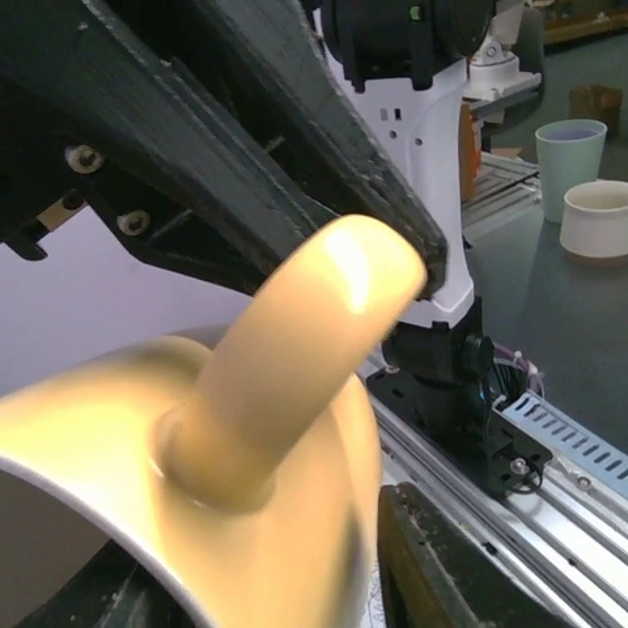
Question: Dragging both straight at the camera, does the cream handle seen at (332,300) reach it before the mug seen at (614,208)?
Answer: yes

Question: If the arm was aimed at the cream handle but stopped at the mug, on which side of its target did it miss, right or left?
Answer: right

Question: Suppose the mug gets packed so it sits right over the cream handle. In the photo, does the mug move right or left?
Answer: left

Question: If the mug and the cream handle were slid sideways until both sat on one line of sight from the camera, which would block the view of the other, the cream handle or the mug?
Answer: the cream handle

